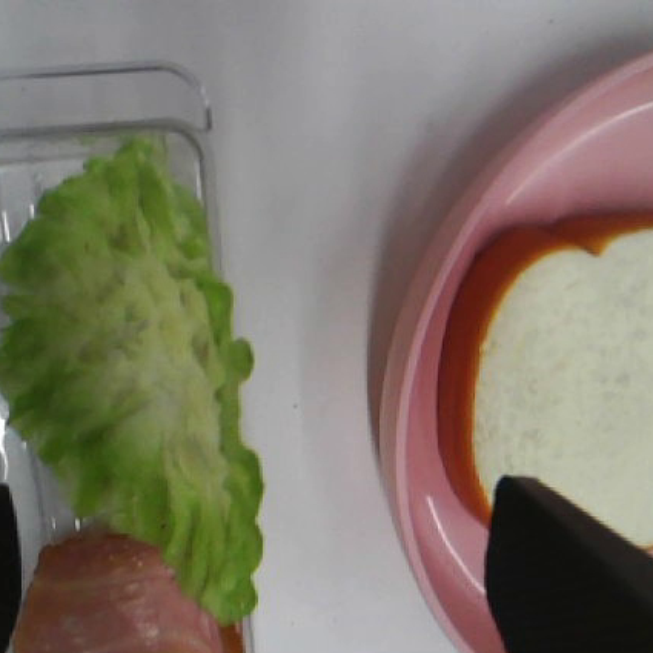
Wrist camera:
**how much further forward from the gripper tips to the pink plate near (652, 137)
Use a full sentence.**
The axial distance from the jaws to the pink plate is 13.1 cm.

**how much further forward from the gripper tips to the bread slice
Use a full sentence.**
The axial distance from the jaws to the bread slice is 10.0 cm.

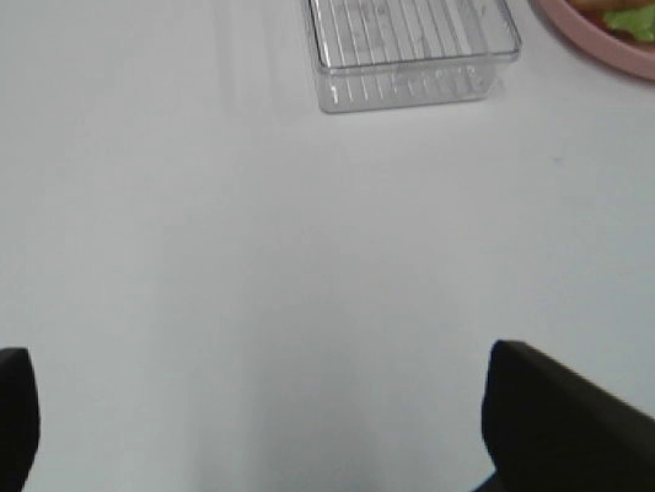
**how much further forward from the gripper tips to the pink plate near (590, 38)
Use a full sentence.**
The axial distance from the jaws to the pink plate is 35.1 cm.

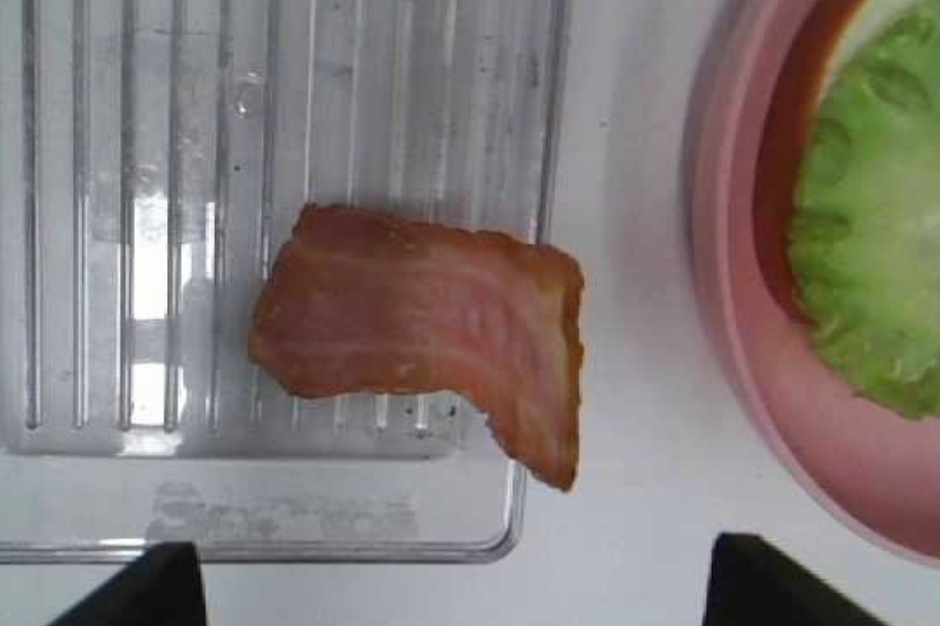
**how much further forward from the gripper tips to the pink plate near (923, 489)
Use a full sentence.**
The axial distance from the jaws to the pink plate is 12.8 cm.

